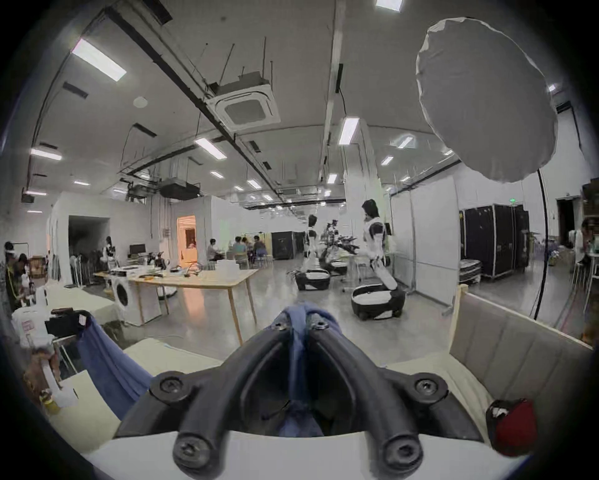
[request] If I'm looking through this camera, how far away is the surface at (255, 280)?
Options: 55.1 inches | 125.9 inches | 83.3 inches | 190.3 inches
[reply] 190.3 inches
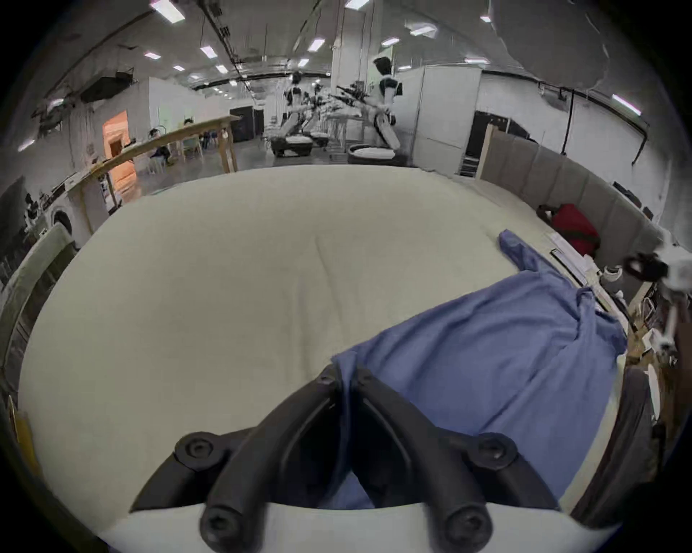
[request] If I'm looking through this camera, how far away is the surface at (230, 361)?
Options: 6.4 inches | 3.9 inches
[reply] 6.4 inches
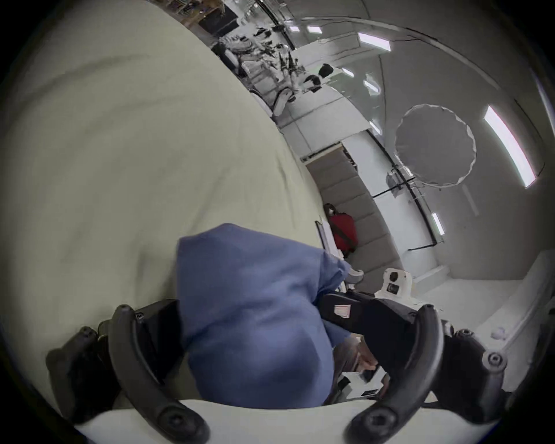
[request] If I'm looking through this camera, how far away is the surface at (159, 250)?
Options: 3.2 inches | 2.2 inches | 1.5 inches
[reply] 3.2 inches
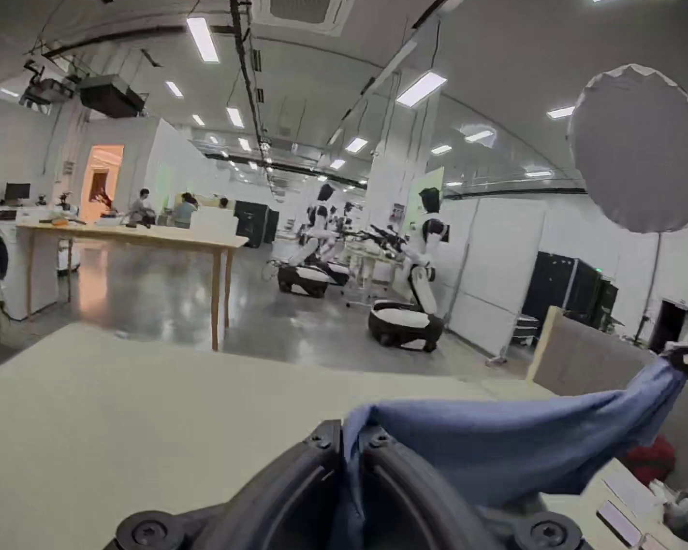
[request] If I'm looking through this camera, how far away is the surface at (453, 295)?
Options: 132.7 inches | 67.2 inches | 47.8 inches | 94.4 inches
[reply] 132.7 inches
